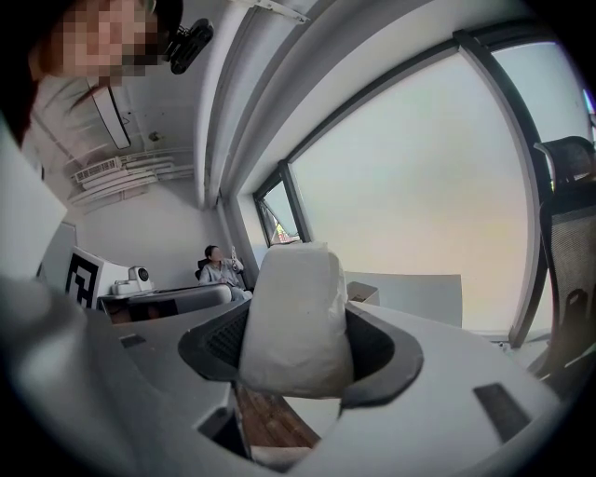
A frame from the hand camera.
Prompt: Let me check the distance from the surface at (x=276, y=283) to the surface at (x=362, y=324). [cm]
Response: I'd say 6.5 centimeters.

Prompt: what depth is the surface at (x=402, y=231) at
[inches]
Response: It's about 29.5 inches away.

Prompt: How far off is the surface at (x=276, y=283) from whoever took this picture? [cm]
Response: Approximately 10.0 centimeters.

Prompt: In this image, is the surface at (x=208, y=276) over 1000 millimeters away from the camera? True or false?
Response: True

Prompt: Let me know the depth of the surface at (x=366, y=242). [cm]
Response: Roughly 97.2 centimeters.

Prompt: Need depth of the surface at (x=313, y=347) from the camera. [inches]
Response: Close to 2.9 inches.

